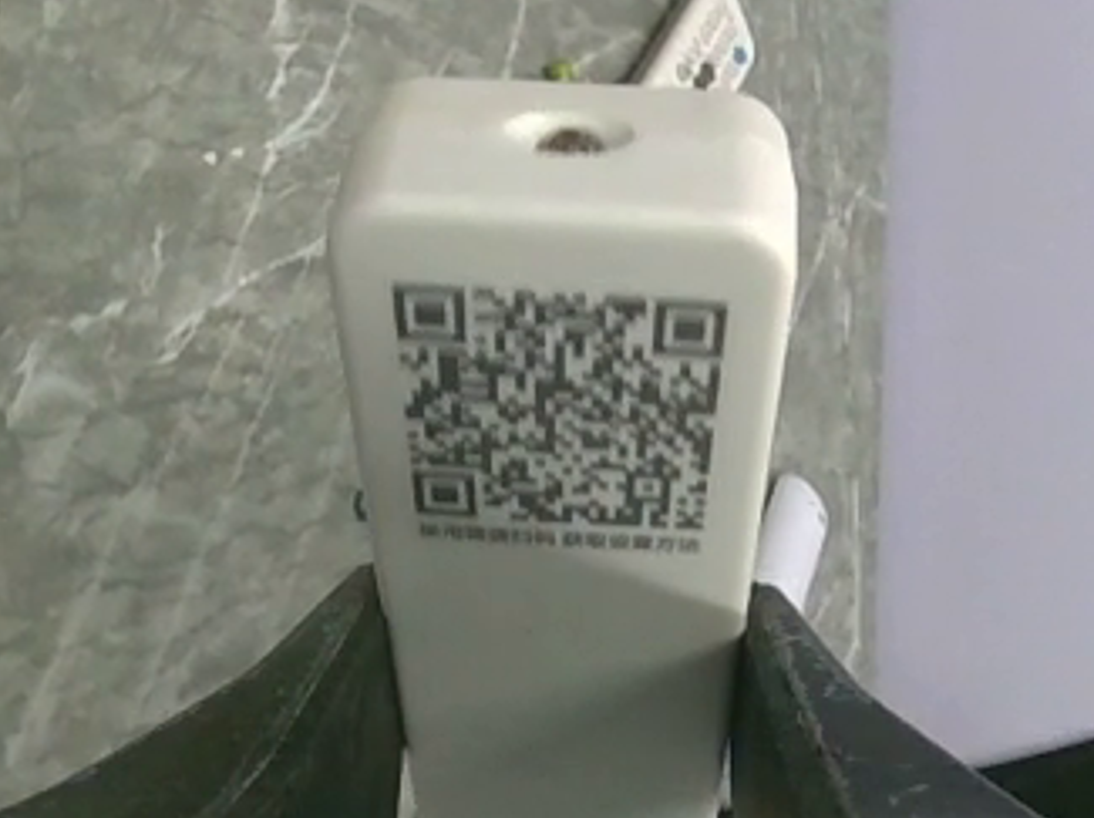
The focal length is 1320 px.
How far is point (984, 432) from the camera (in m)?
0.83
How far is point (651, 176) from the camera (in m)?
0.10
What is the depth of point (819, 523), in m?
0.69
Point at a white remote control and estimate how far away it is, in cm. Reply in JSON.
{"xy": [560, 254], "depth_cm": 9.7}
